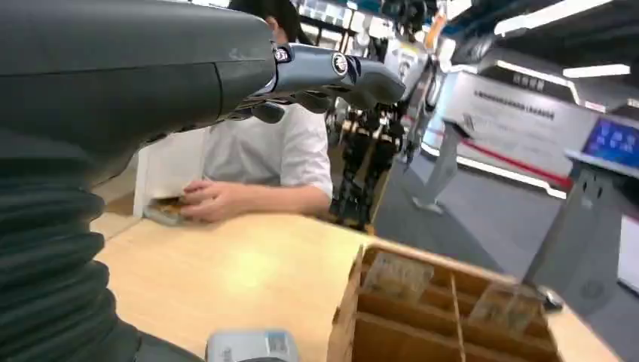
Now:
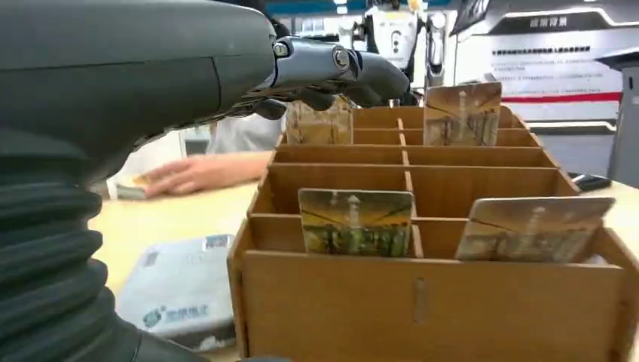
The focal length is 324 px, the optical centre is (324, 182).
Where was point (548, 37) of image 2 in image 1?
[524, 94]
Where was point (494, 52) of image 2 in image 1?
[476, 93]
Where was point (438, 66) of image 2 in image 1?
[432, 107]
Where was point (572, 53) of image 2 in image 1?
[538, 116]
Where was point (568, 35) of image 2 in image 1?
[540, 99]
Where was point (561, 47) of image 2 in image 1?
[532, 107]
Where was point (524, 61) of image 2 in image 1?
[498, 109]
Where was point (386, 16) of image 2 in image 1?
[401, 45]
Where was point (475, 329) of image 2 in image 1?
out of view
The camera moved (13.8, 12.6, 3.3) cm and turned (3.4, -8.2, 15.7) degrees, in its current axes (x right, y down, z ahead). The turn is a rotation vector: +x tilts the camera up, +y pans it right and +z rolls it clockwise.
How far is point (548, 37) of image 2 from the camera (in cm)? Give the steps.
Match in image 1: (524, 94)
Lens distortion: small
Without the rotation = (524, 94) rotated by (-3.4, 8.2, -15.7) degrees = (556, 45)
Disparity in x = 556 - 548 = 8 px, too small to triangulate
Depth by eye: about 481.2 cm
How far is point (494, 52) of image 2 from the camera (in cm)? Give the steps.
Match in image 1: (476, 93)
Lens distortion: small
Without the rotation = (476, 93) rotated by (-3.4, 8.2, -15.7) degrees = (503, 61)
Disparity in x = 503 - 494 = 9 px, too small to triangulate
Depth by eye: about 493.9 cm
